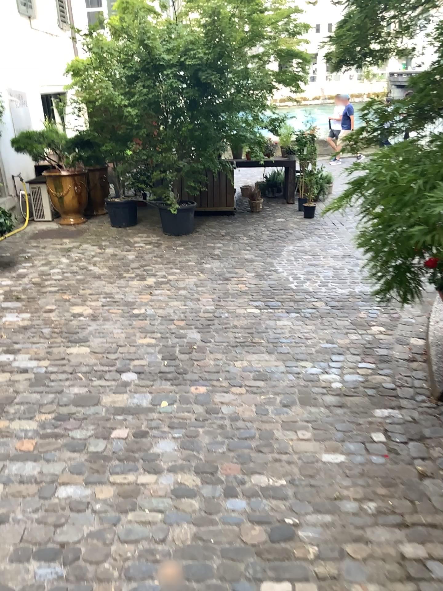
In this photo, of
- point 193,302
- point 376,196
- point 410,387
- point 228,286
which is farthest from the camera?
point 228,286

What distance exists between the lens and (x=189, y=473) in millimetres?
2217

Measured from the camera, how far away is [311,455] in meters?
2.35

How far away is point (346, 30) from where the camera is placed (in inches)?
63.0

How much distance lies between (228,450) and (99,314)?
1.94 metres

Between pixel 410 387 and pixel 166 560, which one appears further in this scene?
pixel 410 387

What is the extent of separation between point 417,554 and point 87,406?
68.8 inches

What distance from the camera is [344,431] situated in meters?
2.53

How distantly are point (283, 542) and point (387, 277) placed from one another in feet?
3.54

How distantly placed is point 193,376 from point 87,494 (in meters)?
1.08

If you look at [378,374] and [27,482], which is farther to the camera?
[378,374]

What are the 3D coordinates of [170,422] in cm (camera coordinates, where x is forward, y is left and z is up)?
(258, 26, -70)

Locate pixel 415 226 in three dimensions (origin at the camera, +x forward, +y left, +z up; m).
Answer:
(1.27, -0.51, 0.16)

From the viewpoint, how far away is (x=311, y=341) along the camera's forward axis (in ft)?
11.4

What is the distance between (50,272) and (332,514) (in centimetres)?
379

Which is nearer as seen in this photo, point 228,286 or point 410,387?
point 410,387

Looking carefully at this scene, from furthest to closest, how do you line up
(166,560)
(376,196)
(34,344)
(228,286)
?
1. (228,286)
2. (34,344)
3. (166,560)
4. (376,196)

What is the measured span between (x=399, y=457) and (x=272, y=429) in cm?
62

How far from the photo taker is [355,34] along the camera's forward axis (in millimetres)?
1619

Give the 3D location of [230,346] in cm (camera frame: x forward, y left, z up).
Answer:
(342, -7, -40)

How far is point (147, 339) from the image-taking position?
351 centimetres

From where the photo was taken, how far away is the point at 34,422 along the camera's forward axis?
257 cm

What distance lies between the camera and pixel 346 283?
4.60 meters
